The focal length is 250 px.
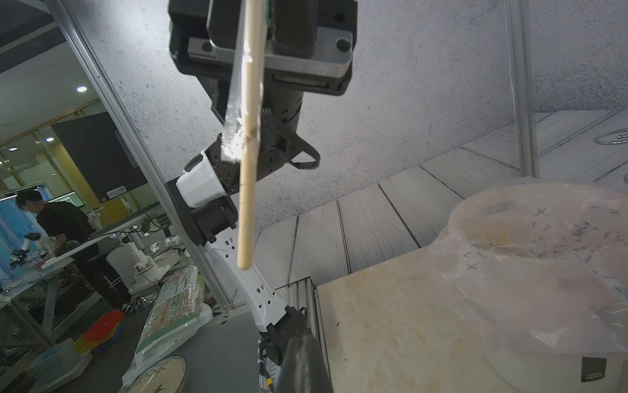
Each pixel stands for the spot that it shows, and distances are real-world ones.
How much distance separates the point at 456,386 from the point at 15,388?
312.2cm

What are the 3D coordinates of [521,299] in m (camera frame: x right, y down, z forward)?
(0.232, 0.108, 0.288)

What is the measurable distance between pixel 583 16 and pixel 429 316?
67.4 cm

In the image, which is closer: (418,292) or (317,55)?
(317,55)

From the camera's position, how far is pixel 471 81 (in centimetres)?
67.7

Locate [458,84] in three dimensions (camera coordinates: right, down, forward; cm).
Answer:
(37.9, -27.3, 67.8)

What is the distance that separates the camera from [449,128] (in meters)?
0.709

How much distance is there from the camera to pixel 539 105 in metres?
0.685

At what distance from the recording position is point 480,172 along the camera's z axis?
74.9cm

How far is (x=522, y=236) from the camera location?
37.2 centimetres

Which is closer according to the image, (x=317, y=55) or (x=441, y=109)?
(x=317, y=55)

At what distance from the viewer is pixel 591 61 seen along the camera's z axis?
1.870ft

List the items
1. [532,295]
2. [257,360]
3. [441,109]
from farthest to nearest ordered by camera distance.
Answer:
[441,109] > [257,360] > [532,295]

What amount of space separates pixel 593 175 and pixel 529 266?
1.852 feet

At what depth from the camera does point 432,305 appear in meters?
0.556

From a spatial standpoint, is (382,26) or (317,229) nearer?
(382,26)

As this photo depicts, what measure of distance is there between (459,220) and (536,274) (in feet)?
0.397

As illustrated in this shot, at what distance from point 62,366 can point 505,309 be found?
2.752m

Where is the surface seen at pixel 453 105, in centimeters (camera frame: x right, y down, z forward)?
(37.5, -22.7, 69.2)

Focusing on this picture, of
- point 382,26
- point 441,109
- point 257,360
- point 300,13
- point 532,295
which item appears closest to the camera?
point 300,13

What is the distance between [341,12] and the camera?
13.9cm

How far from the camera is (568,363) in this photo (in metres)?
0.314

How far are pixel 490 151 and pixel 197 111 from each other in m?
0.811
